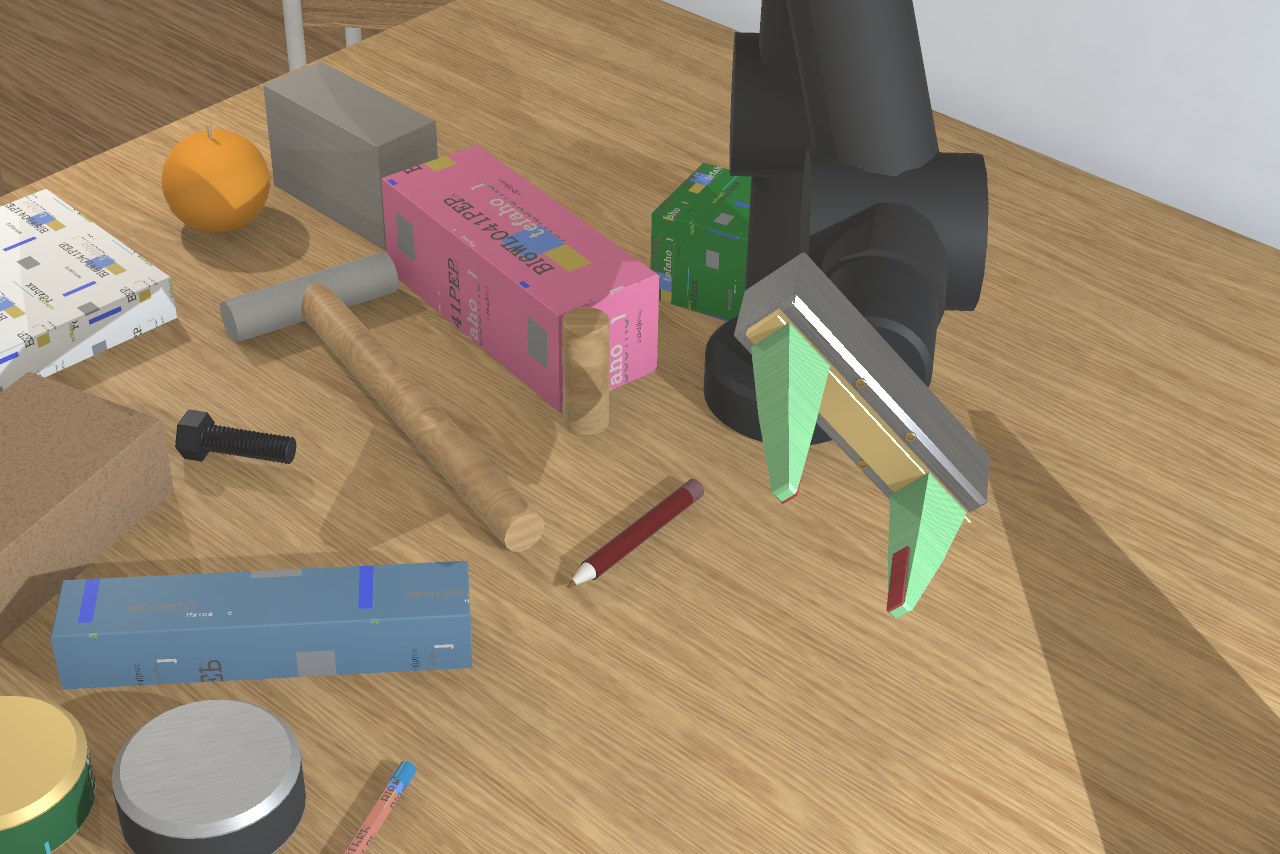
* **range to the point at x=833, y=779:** 95.0 centimeters
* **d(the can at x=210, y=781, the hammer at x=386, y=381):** 32.7 centimeters
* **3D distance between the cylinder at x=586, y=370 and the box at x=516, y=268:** 8.6 centimeters
